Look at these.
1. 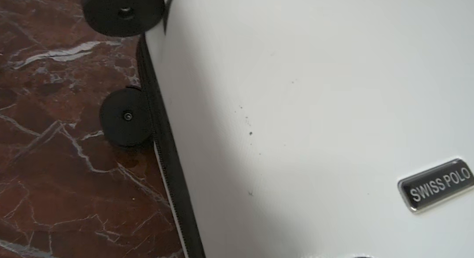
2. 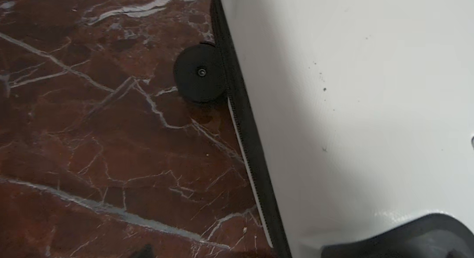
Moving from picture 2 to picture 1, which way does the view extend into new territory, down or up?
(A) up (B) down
A

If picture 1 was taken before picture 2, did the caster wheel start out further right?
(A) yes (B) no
B

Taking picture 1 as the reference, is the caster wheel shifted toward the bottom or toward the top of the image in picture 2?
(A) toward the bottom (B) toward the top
B

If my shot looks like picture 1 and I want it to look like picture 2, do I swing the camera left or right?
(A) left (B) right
A

